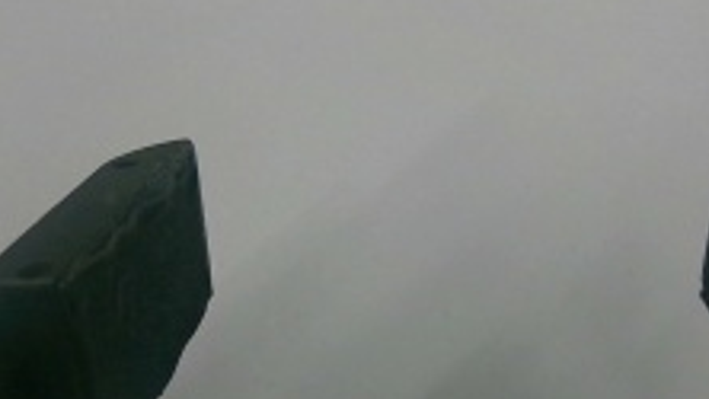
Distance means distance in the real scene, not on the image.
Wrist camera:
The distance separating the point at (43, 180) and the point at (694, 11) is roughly eighteen centimetres.
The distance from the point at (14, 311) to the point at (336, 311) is eight centimetres.
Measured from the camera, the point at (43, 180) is eighteen centimetres away.
